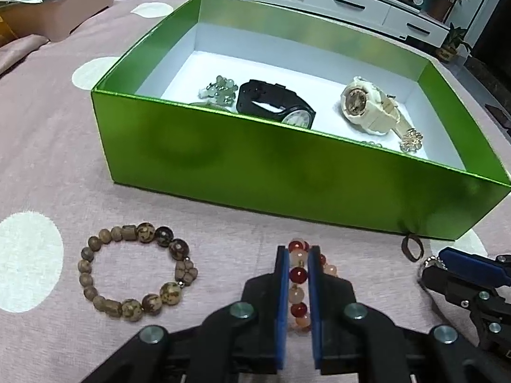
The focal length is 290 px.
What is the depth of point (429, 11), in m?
1.919
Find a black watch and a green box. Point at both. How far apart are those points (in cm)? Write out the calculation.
Black watch: at (295, 111), depth ≈ 21.6 cm
Green box: at (160, 145), depth ≈ 14.2 cm
Gap across the image ≈ 7.9 cm
Depth gap = 21.6 − 14.2 = 7.4 cm
Total distance = √(gap across the image² + depth gap²) = √(7.9² + 7.4²) = 10.8 cm
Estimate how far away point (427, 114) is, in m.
0.298
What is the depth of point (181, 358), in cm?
6.3
